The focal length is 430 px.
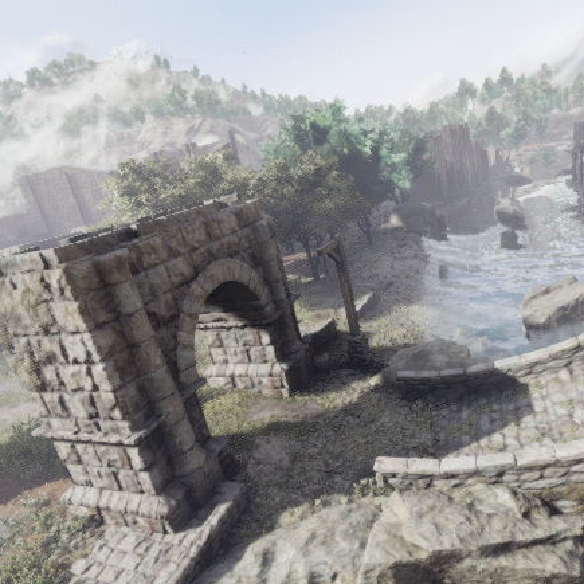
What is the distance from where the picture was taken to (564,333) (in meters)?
16.6

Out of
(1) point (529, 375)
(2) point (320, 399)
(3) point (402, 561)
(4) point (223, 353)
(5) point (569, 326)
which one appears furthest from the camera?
(5) point (569, 326)

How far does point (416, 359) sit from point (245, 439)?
5.84m

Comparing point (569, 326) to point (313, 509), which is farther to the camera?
point (569, 326)

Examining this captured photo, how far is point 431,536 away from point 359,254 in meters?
30.4

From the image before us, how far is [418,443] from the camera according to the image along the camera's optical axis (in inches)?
402

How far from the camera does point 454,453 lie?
969 cm

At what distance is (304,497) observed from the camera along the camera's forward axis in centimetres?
970

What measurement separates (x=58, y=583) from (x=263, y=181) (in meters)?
22.1

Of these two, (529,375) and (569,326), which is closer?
(529,375)

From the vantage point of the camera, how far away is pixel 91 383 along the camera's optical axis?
27.8 feet

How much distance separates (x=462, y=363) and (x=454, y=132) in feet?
249

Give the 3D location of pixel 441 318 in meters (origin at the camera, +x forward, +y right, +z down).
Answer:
(21.06, 7.52, 1.36)

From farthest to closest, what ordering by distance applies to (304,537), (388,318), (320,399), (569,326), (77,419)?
(388,318) → (569,326) → (320,399) → (77,419) → (304,537)

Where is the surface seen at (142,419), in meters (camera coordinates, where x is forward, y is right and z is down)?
(8.81, -2.97, 2.57)

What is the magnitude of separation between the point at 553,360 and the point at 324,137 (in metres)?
30.5

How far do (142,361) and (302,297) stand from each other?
15.3 metres

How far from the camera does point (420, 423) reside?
1085 cm

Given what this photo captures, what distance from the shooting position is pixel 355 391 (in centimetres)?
1366

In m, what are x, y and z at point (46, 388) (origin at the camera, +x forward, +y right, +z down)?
(9.16, -5.01, 2.00)

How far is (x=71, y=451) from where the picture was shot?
966cm

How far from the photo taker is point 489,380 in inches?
446

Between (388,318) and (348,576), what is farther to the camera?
(388,318)
